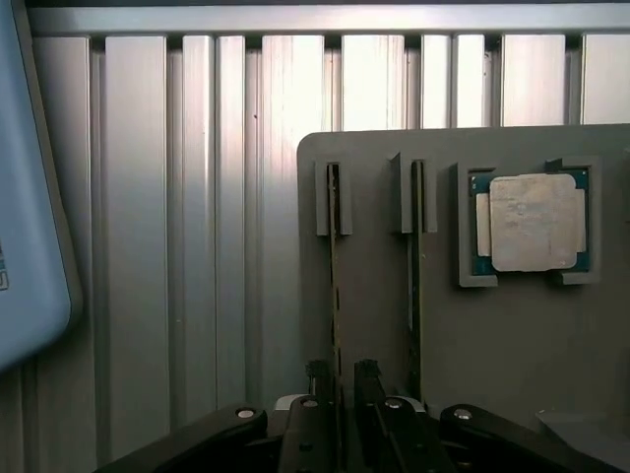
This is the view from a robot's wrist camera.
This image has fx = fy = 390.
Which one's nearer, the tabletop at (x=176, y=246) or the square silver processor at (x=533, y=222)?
The square silver processor.
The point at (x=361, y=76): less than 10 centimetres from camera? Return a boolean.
False
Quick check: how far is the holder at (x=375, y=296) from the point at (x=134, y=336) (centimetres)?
12.5 centimetres.
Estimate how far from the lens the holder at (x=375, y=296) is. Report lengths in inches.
7.4 inches.
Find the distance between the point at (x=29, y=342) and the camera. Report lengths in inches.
6.5 inches.
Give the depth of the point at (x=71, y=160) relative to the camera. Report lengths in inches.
7.7 inches.
